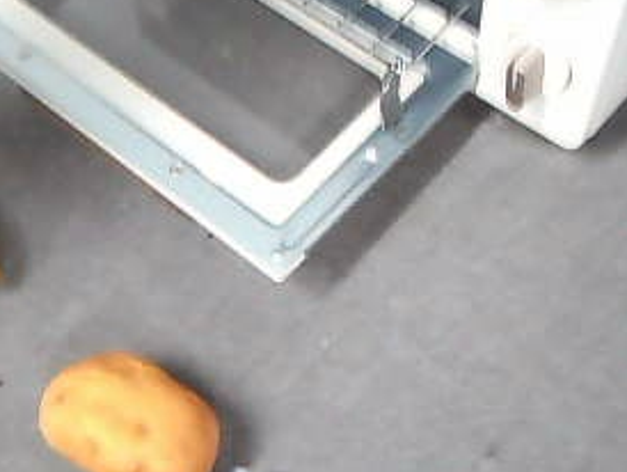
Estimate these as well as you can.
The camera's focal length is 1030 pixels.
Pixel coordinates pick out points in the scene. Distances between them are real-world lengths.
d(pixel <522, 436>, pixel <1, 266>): 0.298m
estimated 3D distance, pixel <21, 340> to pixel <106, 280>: 0.057m
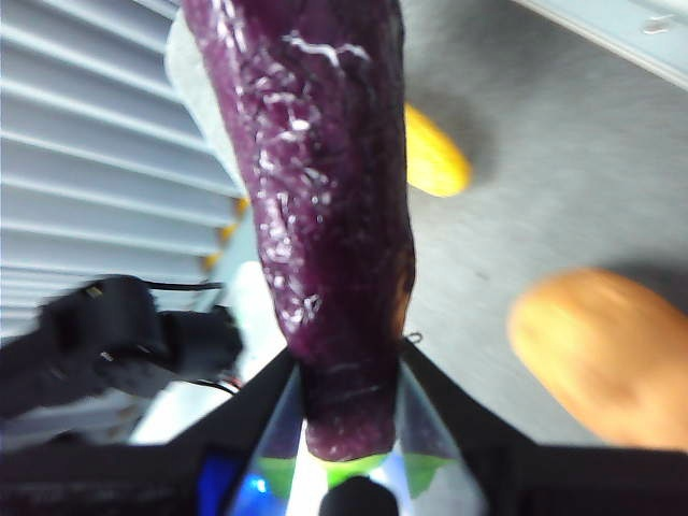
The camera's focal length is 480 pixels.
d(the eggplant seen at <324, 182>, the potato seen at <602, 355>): 0.153m
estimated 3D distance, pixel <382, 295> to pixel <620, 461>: 0.054m
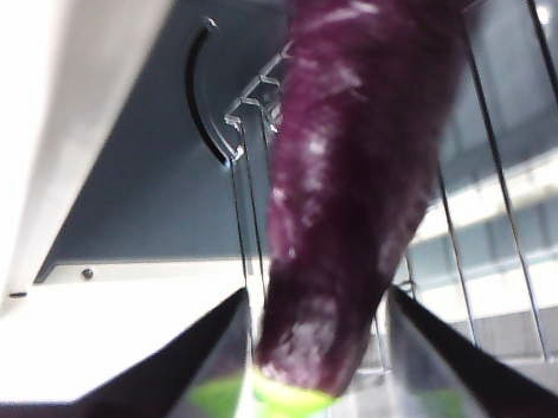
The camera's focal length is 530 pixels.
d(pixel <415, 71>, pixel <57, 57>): 0.072m
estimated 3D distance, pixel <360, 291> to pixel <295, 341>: 0.018m
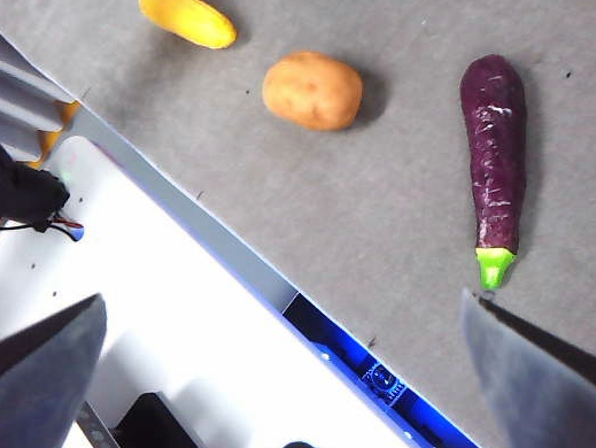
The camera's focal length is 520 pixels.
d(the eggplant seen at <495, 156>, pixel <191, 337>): 0.303m
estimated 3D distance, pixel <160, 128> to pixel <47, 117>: 1.322m
